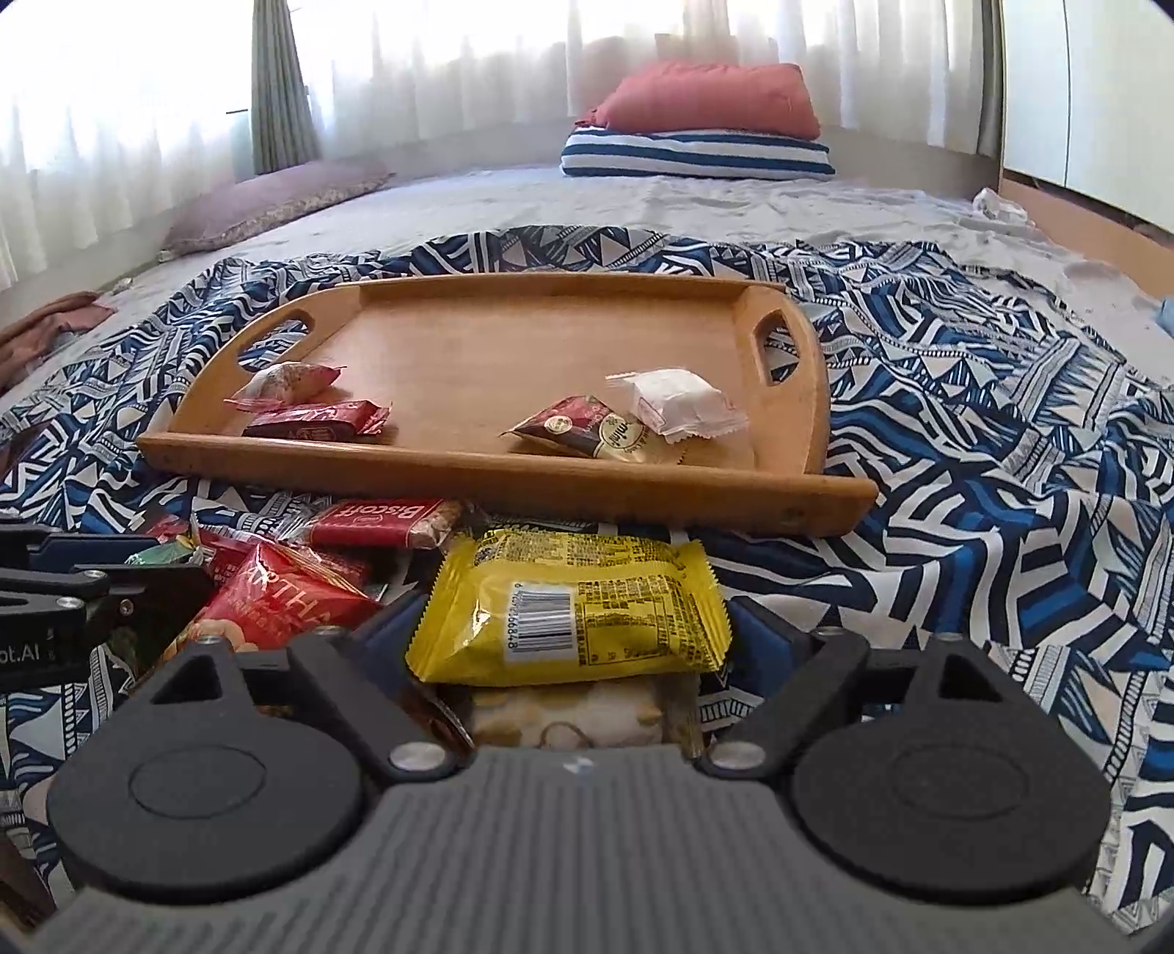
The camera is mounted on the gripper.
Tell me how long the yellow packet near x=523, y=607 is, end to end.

7.2 centimetres.

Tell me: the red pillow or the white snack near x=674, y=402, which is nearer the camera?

The white snack.

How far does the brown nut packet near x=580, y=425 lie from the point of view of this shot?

22.6 centimetres.

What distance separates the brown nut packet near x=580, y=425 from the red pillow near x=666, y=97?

118.3 centimetres.

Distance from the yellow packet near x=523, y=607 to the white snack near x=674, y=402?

13.1 centimetres.

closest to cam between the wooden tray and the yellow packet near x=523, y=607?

The yellow packet.

